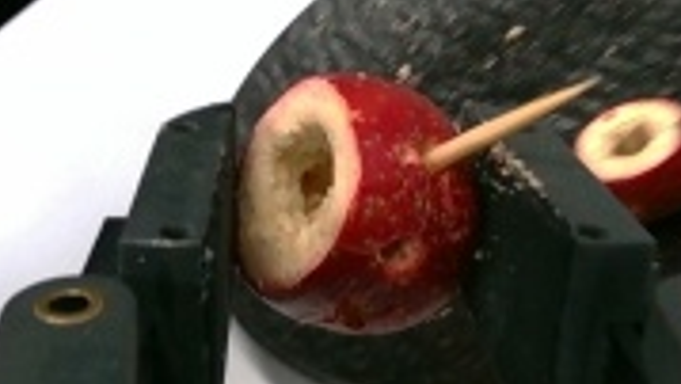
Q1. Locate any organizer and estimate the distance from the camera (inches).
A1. not in view

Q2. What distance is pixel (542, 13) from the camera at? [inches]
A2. 10.5 in

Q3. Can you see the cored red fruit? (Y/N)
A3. Y

